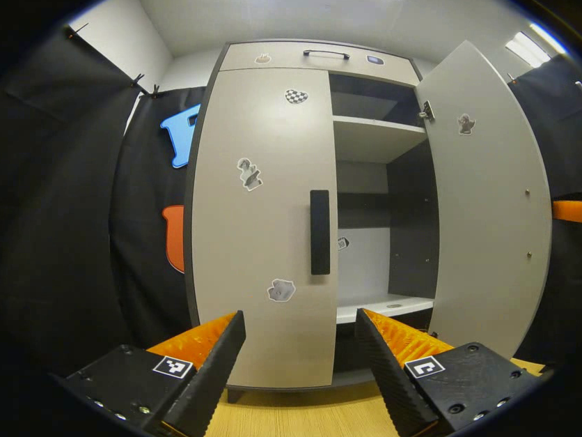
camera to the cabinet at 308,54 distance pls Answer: about 15.5 in
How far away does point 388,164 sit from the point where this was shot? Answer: about 25.2 in
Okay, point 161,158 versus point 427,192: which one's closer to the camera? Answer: point 427,192
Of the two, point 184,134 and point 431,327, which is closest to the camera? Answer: point 431,327
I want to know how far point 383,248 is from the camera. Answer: about 25.8 in
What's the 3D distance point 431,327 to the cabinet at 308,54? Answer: about 31.6 in
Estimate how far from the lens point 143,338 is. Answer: about 26.3 in
